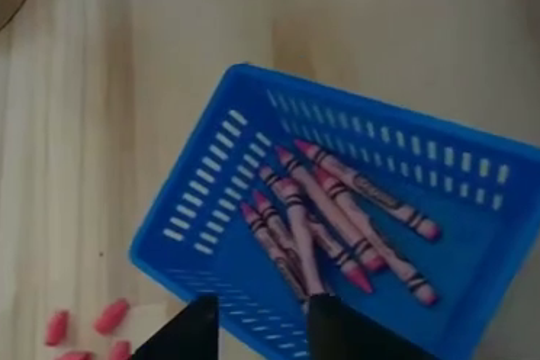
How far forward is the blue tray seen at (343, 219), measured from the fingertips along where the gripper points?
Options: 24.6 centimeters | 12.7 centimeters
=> 12.7 centimeters
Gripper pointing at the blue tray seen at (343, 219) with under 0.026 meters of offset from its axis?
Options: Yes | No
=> No
